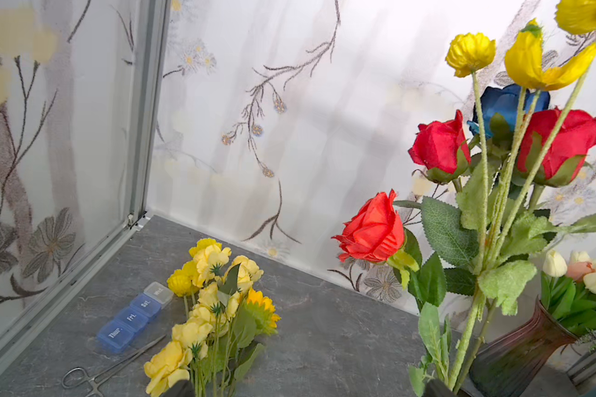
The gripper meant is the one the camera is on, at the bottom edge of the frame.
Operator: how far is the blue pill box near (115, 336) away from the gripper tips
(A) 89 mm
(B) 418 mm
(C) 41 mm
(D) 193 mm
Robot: B
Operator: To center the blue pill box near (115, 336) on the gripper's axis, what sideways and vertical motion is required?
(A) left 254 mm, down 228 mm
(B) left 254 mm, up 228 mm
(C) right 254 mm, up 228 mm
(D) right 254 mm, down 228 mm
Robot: A
